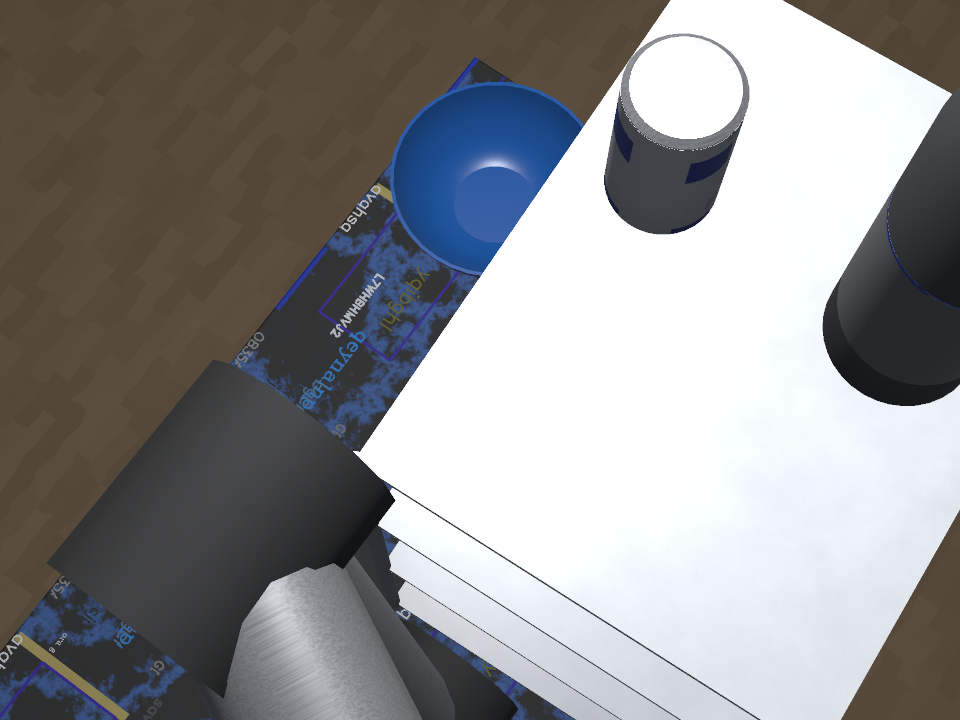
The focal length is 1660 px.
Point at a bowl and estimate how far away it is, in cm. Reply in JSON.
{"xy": [476, 168], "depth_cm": 146.3}
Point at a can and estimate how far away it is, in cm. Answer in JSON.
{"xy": [674, 132], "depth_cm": 83.6}
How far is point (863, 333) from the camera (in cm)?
86.3
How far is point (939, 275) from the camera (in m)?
0.75
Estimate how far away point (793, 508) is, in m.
0.90
